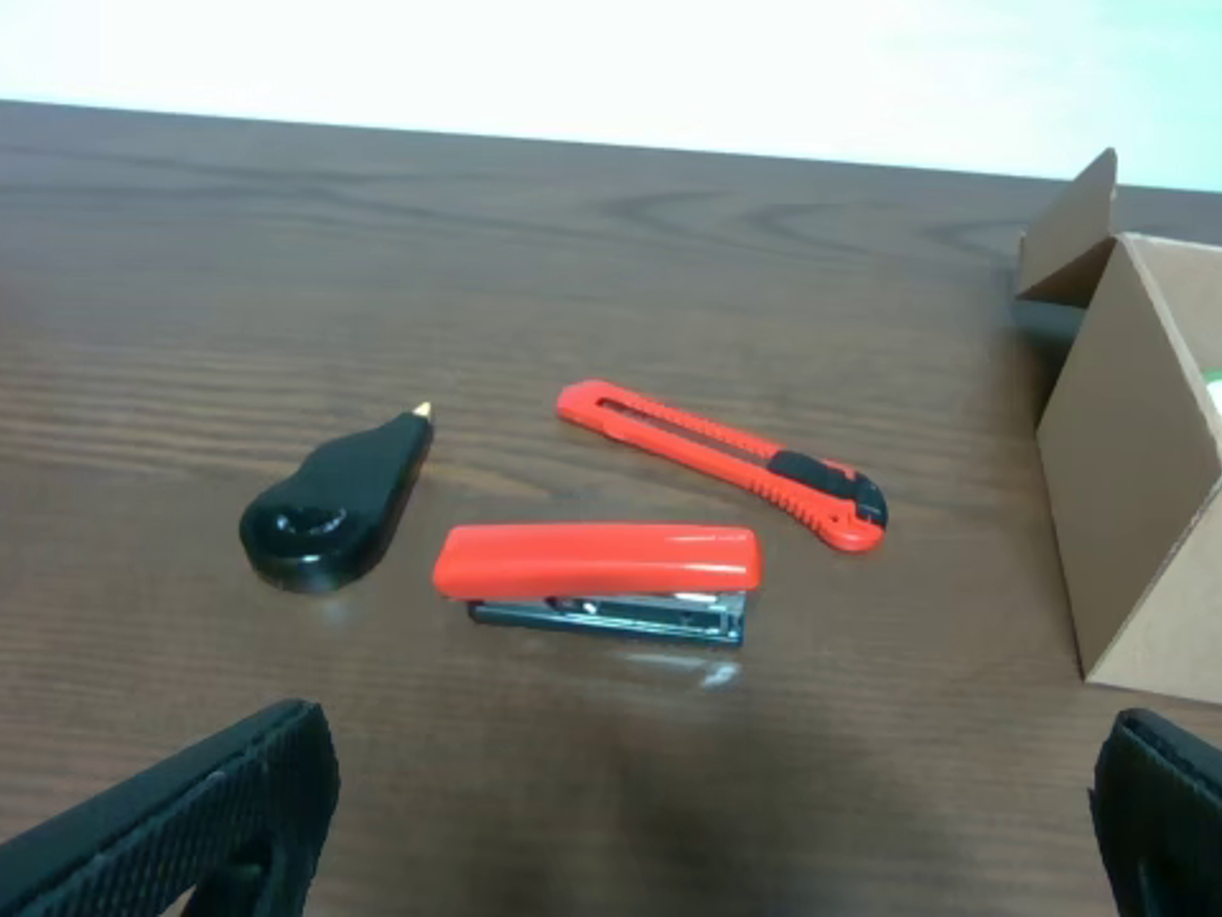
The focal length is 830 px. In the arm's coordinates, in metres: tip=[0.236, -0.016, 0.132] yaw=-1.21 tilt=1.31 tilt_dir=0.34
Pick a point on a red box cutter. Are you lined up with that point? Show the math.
Red box cutter: at (815, 487)
Going straight down, the gripper lands: below the picture
Offset right in the picture: about 0.050 m
Offset up in the picture: about 0.184 m
Picture right, in the arm's axes = (cos(yaw), sin(yaw)) = (cos(-1.21), sin(-1.21)) = (0.353, -0.936)
Picture up, in the arm's axes = (-sin(yaw), cos(yaw)) = (0.936, 0.353)
Move = offset right * picture right + offset up * picture up = 0.050 * (0.353, -0.936) + 0.184 * (0.936, 0.353) = (0.190, 0.018) m
Goal = tip + move = (0.236, -0.016) + (0.190, 0.018) = (0.426, 0.002) m
Distance to move = sqrt(0.190^2 + 0.018^2) = 0.191 m
Lined up (within 0.02 m)? 0.191 >= 0.02, so no
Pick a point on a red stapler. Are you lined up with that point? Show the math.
Red stapler: at (650, 582)
Going straight down, the gripper lands: below the picture
Offset right in the picture: about -0.010 m
Offset up in the picture: about 0.117 m
Picture right, in the arm's axes = (cos(yaw), sin(yaw)) = (cos(-1.21), sin(-1.21)) = (0.353, -0.936)
Picture up, in the arm's axes = (-sin(yaw), cos(yaw)) = (0.936, 0.353)
Move = offset right * picture right + offset up * picture up = -0.010 * (0.353, -0.936) + 0.117 * (0.936, 0.353) = (0.106, 0.051) m
Goal = tip + move = (0.236, -0.016) + (0.106, 0.051) = (0.342, 0.035) m
Distance to move = sqrt(0.106^2 + 0.051^2) = 0.118 m
Lined up (within 0.02 m)? 0.118 >= 0.02, so no
